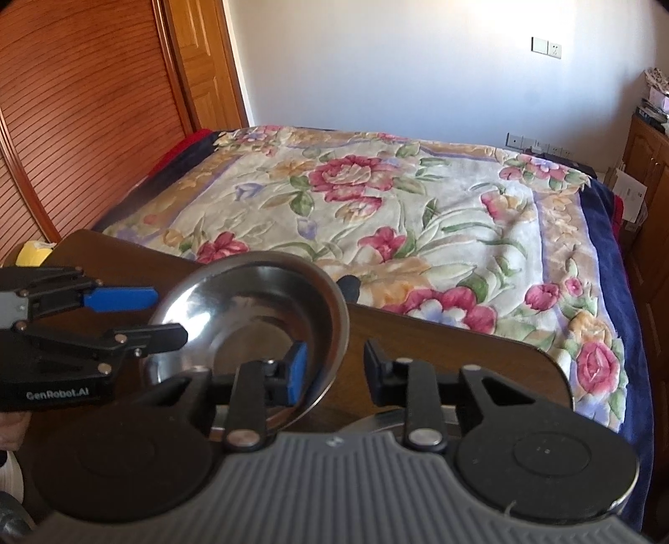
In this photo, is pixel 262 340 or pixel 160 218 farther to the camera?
pixel 160 218

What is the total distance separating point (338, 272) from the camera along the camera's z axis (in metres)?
0.64

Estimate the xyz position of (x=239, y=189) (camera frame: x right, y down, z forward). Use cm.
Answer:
(-30.0, -26.5, 90.5)

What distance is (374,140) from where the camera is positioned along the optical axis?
106.8cm

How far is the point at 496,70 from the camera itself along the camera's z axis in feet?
4.05

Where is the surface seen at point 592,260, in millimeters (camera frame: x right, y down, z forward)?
(628, -34, 567)

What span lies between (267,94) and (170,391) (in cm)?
227.3

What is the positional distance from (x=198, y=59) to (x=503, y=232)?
2.00 meters

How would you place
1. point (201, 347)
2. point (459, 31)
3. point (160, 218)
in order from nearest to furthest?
point (201, 347) → point (160, 218) → point (459, 31)

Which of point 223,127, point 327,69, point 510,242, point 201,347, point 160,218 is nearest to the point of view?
point 201,347

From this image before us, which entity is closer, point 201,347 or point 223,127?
point 201,347

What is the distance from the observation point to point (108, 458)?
41 millimetres

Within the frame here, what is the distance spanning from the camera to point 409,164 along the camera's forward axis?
3.073 feet

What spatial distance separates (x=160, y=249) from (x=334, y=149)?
26.87 inches

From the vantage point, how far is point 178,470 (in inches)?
1.72

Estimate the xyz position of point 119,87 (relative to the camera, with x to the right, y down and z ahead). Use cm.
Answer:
(-74.7, -64.5, 72.3)

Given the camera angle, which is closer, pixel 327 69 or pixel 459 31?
pixel 459 31

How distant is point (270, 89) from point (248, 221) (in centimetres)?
156.7

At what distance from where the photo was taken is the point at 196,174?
97.8cm

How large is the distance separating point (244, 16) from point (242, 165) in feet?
4.74

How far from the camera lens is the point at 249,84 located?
1.86 m

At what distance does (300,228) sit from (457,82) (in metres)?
1.37

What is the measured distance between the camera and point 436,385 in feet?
0.26
